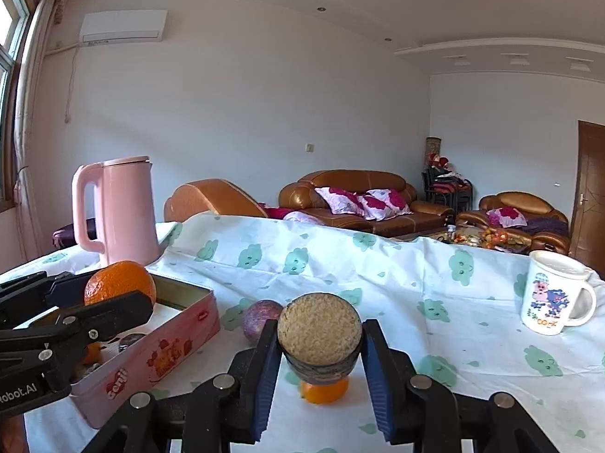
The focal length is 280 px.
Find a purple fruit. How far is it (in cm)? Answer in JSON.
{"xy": [265, 310], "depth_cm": 27.6}
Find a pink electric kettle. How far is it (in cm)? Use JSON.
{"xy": [124, 206], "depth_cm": 43.9}
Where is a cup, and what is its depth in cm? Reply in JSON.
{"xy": [558, 279], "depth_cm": 26.2}
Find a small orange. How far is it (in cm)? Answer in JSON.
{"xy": [314, 393], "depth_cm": 20.4}
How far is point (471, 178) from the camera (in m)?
3.926
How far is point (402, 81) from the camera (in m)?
3.674
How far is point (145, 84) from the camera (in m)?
1.778
